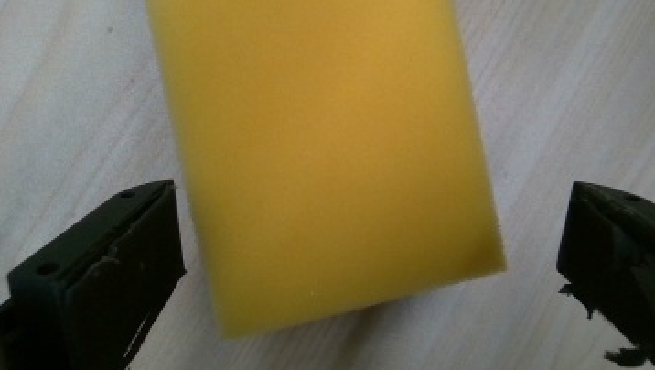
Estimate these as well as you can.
[INFO] point-to-point distance the rectangular foam sponge @ (321,127)–point (434,356) (centimeters): 8.5
